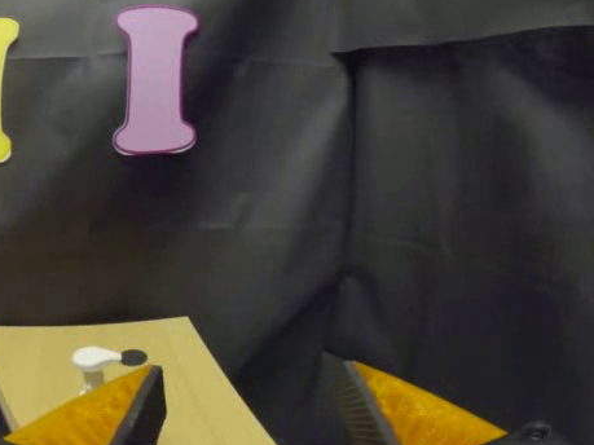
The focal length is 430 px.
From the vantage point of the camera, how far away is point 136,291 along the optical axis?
82.3cm

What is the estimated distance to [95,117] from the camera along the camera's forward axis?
71.4 centimetres

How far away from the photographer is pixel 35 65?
641 millimetres

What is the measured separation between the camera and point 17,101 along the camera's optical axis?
2.104 feet

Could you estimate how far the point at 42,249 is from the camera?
71.9 centimetres

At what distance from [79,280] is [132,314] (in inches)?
5.62

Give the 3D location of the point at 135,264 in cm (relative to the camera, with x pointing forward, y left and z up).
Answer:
(81.1, 32.4, -9.6)

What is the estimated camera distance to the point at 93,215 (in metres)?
0.755

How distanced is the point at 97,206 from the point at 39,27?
1.400 feet

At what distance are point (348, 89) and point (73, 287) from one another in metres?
0.776

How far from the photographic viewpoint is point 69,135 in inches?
27.58

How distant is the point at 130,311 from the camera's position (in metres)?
0.826

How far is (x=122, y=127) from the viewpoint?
0.739 metres

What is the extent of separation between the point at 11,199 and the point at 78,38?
1.244 ft

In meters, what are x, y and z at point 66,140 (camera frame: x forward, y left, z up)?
(0.701, 0.428, 0.178)

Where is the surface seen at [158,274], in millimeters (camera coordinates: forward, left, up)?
(838, 283, -123)

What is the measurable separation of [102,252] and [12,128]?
0.334 meters
